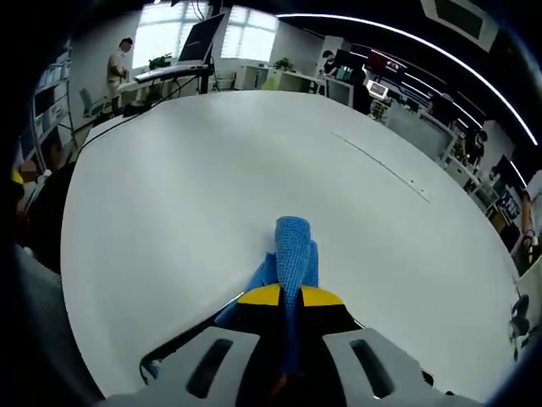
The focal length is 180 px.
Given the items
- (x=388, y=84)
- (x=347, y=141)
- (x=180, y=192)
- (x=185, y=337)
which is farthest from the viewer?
(x=388, y=84)

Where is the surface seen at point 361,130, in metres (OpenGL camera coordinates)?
(0.278, 0.260, -0.536)

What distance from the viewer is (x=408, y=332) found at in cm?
10.7

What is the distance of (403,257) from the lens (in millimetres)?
176

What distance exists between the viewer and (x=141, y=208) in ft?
0.488

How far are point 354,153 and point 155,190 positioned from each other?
36.9 centimetres

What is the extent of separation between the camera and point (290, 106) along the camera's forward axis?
21.17 inches

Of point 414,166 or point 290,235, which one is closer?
point 290,235

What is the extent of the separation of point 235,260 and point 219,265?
0.014 metres

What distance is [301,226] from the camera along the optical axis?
5.01 inches

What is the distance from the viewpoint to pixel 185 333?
0.275ft

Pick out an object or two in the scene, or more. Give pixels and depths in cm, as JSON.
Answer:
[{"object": "cloth", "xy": [291, 254], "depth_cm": 11.4}]

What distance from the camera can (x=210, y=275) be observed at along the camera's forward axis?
12.5cm

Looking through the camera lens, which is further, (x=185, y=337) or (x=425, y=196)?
(x=425, y=196)

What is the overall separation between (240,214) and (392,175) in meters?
0.335

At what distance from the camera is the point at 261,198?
0.197 metres

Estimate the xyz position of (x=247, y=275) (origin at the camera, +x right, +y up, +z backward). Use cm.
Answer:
(-2.7, -5.6, -13.2)

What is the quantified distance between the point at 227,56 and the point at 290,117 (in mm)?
4924
